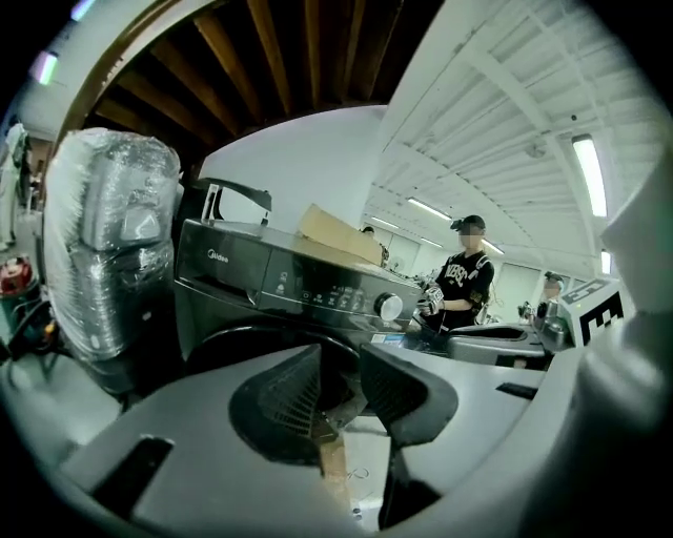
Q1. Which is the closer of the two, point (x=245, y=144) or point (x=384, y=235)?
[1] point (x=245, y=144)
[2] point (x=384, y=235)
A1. [1]

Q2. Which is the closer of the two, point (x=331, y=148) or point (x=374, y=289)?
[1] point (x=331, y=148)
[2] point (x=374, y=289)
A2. [2]

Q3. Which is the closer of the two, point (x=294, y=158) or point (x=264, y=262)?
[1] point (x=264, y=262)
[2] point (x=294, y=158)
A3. [1]

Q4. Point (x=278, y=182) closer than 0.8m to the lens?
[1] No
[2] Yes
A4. [1]

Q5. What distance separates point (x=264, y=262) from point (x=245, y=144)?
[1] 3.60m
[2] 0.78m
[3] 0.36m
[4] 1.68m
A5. [4]

